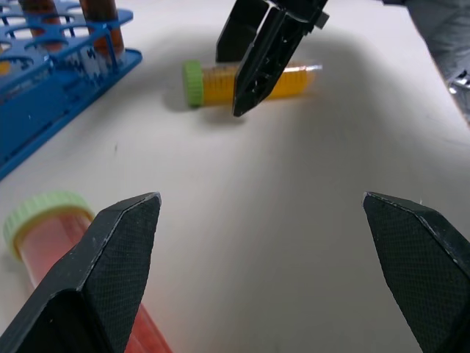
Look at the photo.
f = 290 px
1. Counting items across the picture from one side, which side, left or right, should you count from for the brown tube located at (97, 10) to be counted after the green cap located at (192, 68)?
Right.
2. Which direction, right or left from the camera's perspective, does the green cap located at (192, 68) travel if someone pushes it directly toward the brown tube located at (97, 10)?
Left.
